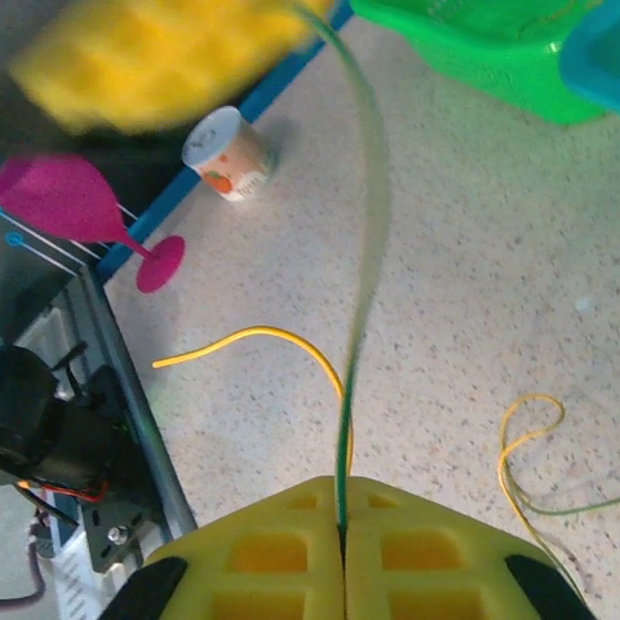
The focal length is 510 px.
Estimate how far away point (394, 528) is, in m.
0.071
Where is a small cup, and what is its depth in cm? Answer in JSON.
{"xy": [233, 158], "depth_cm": 48.5}
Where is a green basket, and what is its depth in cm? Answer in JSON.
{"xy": [499, 45], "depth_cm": 27.9}
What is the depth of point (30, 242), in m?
0.623
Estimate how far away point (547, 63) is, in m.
0.271
